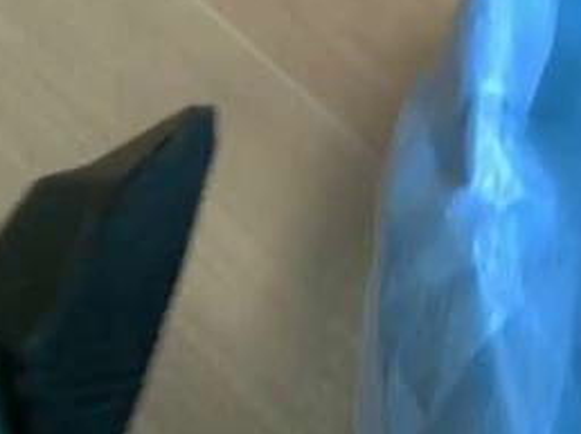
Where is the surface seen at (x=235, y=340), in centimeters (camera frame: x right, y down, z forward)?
(-2.3, 4.2, 34.9)

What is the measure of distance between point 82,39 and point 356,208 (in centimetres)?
15.6

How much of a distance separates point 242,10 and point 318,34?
4.1 centimetres

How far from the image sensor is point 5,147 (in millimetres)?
385

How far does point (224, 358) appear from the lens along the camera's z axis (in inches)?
13.69

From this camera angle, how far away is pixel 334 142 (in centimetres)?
35.6

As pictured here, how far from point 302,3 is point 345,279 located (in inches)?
4.31

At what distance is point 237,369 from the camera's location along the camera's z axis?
0.346 meters

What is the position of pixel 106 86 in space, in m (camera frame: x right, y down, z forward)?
(-0.089, -0.050, 0.382)

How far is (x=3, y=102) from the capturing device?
0.390 metres

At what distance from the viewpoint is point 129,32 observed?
38.6 cm

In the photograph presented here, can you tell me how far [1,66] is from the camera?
394 mm

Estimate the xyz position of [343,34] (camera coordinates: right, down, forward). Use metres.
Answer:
(0.028, -0.069, 0.366)

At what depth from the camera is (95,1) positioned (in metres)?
0.392

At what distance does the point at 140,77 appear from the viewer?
14.96 inches
